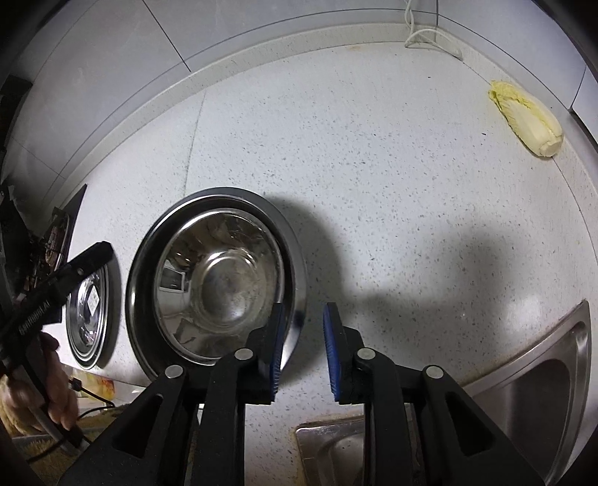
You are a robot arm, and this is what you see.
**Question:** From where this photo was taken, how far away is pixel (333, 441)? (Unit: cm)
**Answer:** 13.7 cm.

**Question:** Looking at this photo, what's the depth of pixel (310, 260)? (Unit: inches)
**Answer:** 7.7 in.

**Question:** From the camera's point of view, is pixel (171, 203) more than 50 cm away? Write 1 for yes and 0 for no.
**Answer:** 0

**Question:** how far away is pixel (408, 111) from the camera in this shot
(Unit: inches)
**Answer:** 9.0 in.

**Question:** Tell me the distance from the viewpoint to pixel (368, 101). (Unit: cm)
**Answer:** 24.7 cm.

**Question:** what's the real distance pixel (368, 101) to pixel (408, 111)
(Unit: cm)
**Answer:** 5.5 cm.

